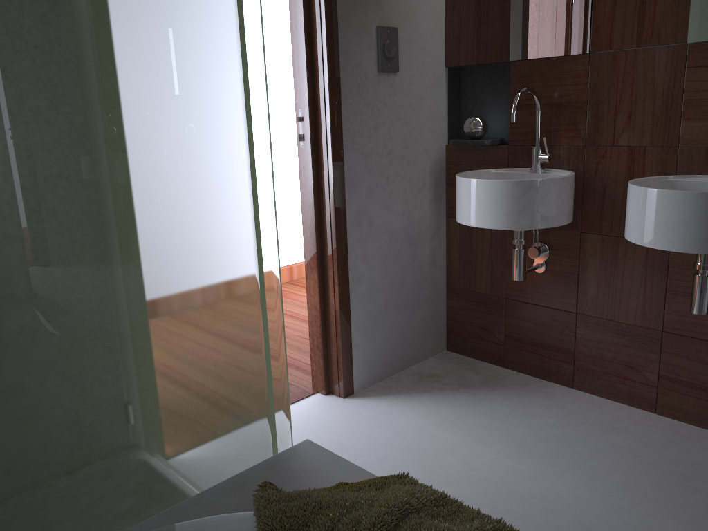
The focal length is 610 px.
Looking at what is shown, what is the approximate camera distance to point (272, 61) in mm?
3854

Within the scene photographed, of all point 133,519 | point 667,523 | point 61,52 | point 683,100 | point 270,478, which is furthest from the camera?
point 683,100

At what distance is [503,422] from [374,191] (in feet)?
3.23

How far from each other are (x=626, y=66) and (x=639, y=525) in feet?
4.70

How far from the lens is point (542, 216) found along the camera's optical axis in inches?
80.4

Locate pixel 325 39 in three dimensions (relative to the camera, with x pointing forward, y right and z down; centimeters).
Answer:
(212, -10, -78)

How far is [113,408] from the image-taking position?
0.98 metres

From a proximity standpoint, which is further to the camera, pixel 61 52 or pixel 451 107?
pixel 451 107

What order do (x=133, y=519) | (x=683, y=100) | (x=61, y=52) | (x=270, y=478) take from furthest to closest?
1. (x=683, y=100)
2. (x=270, y=478)
3. (x=133, y=519)
4. (x=61, y=52)

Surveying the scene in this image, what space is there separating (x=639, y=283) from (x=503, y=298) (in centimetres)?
58

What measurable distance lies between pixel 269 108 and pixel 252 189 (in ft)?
9.64

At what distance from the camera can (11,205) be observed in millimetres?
834

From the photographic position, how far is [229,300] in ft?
3.62

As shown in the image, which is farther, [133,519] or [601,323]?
[601,323]

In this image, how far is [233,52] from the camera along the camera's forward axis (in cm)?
104

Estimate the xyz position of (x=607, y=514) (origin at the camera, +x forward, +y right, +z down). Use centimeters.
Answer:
(169, 70, 69)

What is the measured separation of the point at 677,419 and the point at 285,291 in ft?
7.92

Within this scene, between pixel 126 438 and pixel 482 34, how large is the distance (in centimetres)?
205

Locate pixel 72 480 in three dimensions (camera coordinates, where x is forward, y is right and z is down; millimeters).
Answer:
(951, -436, 334)

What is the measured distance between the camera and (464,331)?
279 cm

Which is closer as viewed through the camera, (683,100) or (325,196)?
(683,100)

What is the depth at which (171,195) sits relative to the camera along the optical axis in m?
1.00

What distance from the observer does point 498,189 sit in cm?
204
